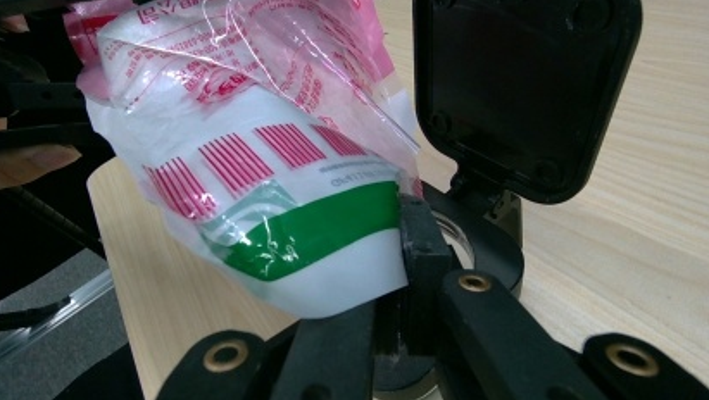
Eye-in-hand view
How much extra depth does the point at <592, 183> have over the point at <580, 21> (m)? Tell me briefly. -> Approximately 0.144 m.
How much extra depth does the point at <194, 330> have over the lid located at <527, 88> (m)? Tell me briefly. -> Approximately 0.134 m.
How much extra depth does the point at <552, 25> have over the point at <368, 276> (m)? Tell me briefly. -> Approximately 0.029 m.
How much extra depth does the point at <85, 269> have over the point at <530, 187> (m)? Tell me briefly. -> Approximately 1.224 m.
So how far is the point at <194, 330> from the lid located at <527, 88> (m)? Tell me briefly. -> About 0.241 m, straight-line.
